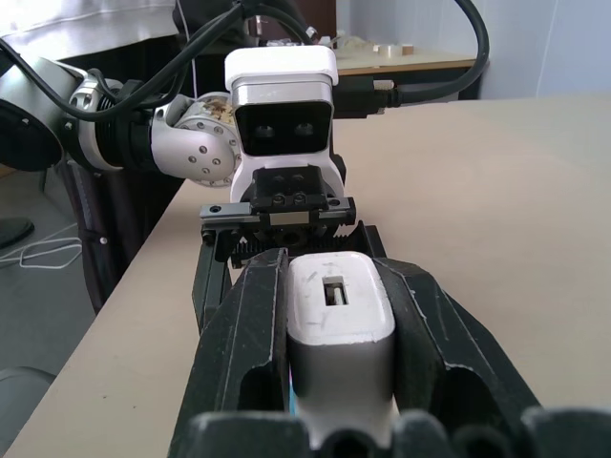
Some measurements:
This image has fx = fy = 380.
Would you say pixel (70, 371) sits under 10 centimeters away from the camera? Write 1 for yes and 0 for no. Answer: 0
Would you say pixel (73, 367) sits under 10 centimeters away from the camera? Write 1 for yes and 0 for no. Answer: 0
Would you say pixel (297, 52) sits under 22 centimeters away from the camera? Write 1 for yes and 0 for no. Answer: 1
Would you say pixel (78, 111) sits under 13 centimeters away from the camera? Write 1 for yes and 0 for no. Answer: 0
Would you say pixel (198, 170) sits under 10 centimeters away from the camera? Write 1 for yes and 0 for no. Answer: 0
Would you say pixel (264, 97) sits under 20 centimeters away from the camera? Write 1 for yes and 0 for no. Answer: 1
